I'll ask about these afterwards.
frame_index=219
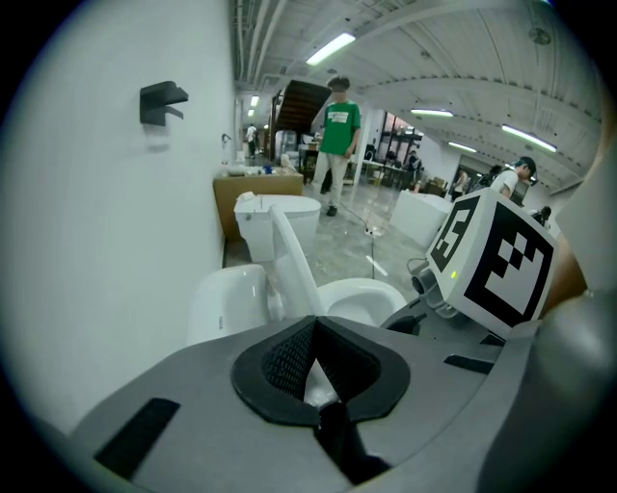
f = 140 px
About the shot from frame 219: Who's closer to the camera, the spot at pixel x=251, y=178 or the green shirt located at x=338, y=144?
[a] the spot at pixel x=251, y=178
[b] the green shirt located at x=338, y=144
a
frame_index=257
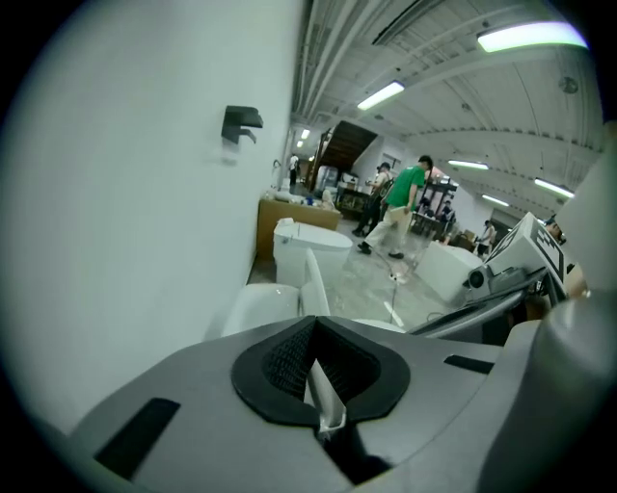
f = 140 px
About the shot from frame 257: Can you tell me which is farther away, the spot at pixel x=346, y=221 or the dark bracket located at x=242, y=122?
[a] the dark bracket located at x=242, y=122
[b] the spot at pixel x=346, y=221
b
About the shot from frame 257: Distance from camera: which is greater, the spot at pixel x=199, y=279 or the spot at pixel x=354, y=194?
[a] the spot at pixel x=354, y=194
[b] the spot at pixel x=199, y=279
a
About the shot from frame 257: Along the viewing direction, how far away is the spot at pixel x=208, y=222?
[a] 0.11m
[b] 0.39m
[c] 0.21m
b
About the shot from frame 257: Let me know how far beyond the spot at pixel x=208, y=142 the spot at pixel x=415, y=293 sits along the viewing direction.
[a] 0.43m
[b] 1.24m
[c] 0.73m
b
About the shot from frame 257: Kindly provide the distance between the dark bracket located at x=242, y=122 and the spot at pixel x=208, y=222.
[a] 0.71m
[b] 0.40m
b
